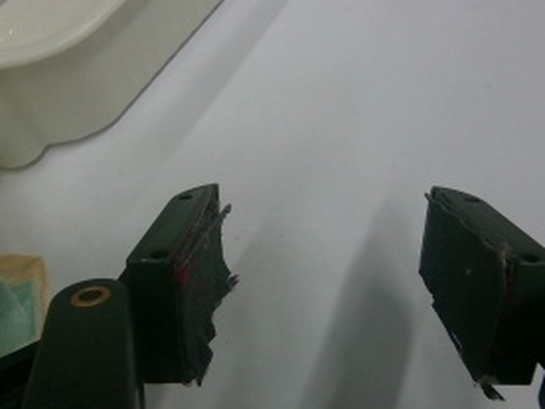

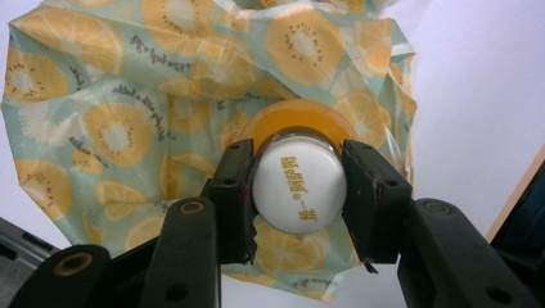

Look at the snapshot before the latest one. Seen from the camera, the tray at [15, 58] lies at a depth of 10 centimetres.
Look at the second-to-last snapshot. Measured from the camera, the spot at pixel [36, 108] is 11 centimetres away.
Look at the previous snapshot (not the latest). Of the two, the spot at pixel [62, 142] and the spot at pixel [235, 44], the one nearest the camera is the spot at pixel [62, 142].
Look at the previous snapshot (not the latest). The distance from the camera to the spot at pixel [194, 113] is 14 centimetres.
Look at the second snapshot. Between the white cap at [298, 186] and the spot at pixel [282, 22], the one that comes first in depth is the white cap at [298, 186].
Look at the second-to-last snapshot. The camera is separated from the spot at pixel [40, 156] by 13 centimetres.
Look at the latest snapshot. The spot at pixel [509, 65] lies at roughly 23 centimetres from the camera.
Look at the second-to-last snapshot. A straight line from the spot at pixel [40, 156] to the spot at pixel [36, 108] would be 2 centimetres long.
